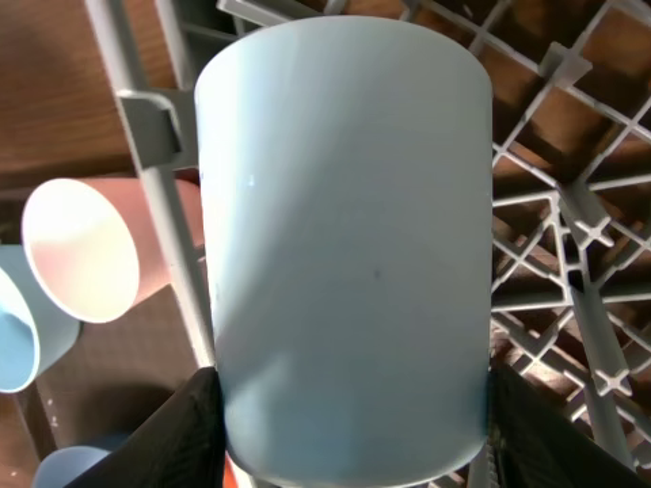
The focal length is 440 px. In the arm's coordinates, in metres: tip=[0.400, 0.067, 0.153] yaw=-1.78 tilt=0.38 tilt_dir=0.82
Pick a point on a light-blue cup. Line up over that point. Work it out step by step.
Light-blue cup: at (346, 244)
Going straight down, the gripper lands at: (361, 403)
Offset right in the picture ≈ 0.002 m
Offset up in the picture ≈ 0.039 m
Picture right, in the arm's axes = (cos(yaw), sin(yaw)) = (cos(-1.78), sin(-1.78)) = (-0.208, -0.978)
Picture up, in the arm's axes = (-sin(yaw), cos(yaw)) = (0.978, -0.208)
Move = offset right × picture right + offset up × picture up = 0.002 × (-0.208, -0.978) + 0.039 × (0.978, -0.208) = (0.038, -0.010) m
New position = tip + move = (0.400, 0.067) + (0.038, -0.010) = (0.438, 0.057) m
Distance to move = √(0.038² + (-0.010)²) = 0.039 m
Already lined up (within 0.02 m)? 0.039 ≥ 0.02, so no
